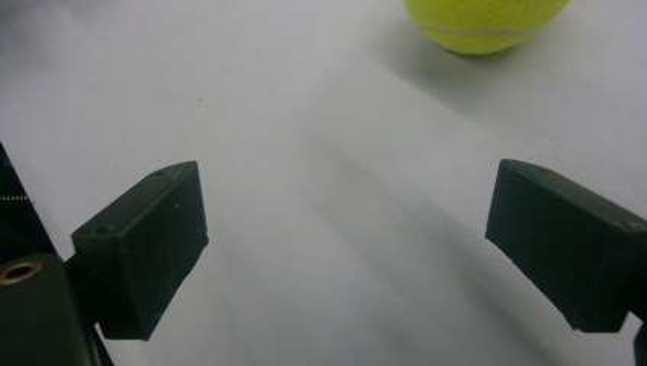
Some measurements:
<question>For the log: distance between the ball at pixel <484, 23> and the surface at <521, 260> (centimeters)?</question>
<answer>about 8.2 cm</answer>
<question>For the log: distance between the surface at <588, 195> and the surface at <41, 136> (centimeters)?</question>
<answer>about 28.7 cm</answer>
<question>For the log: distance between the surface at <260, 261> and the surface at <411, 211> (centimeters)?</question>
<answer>about 6.8 cm</answer>
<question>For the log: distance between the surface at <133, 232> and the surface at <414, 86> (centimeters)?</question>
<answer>about 13.3 cm</answer>
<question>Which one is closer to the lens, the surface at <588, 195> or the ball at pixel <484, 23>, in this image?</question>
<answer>the surface at <588, 195></answer>
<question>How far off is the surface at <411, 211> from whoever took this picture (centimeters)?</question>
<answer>about 13.5 cm</answer>
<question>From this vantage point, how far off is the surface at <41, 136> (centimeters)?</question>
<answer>about 21.8 cm</answer>
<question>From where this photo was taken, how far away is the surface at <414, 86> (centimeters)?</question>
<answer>about 15.5 cm</answer>
